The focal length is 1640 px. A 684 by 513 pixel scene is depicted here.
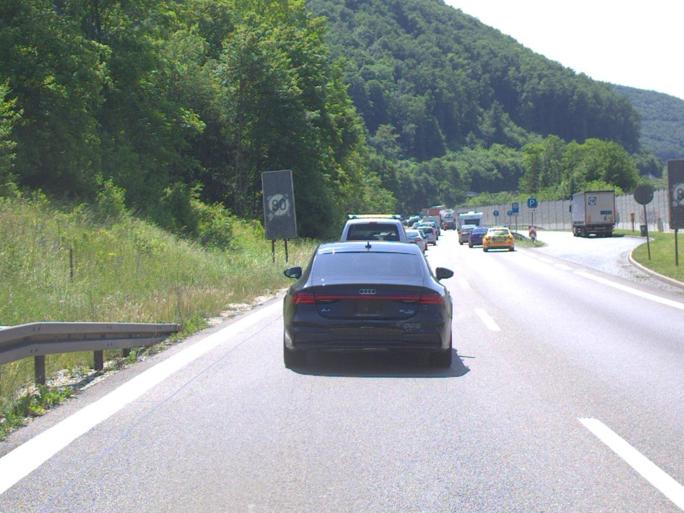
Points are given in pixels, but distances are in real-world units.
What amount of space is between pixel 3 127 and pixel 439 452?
34.4m

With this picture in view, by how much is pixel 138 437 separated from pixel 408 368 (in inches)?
252

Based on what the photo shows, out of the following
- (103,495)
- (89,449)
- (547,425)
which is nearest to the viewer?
(103,495)

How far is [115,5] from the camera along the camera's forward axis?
62641mm

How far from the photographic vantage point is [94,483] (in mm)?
9824

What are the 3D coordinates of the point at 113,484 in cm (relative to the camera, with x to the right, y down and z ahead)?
(-138, 137, 988)

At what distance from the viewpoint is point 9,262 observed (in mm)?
29370

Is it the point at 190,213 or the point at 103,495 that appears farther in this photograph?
the point at 190,213

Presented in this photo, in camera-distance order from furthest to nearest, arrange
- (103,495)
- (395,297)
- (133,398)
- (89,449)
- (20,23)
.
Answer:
(20,23), (395,297), (133,398), (89,449), (103,495)

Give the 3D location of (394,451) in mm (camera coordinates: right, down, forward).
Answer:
(364, 1343, 11373)

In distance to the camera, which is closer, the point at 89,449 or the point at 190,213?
the point at 89,449

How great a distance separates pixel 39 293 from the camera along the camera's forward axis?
92.3 feet

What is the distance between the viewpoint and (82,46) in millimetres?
51436

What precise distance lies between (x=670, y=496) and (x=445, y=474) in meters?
1.46

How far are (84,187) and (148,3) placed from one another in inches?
402

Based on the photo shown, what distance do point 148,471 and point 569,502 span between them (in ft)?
8.94

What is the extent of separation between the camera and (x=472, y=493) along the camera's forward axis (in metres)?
9.59

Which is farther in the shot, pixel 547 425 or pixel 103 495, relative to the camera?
pixel 547 425

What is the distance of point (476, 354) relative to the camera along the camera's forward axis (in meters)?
20.5

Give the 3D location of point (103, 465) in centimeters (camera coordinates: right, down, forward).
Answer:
(-155, 135, 1064)

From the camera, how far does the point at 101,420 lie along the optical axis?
13.2m

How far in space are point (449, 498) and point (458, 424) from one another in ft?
11.8

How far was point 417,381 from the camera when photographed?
16755 millimetres
